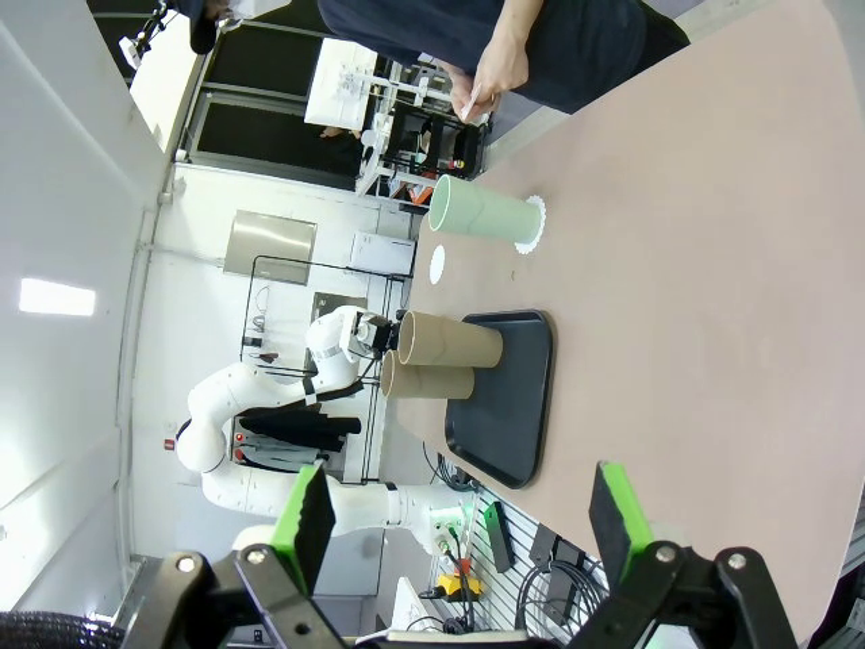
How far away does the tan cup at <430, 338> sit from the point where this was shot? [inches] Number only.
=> 29.1
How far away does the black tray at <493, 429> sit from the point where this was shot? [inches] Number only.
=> 30.9
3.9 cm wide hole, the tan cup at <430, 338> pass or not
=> no
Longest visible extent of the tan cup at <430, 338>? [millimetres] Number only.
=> 168
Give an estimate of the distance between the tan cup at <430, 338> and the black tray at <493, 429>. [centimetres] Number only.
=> 18.7
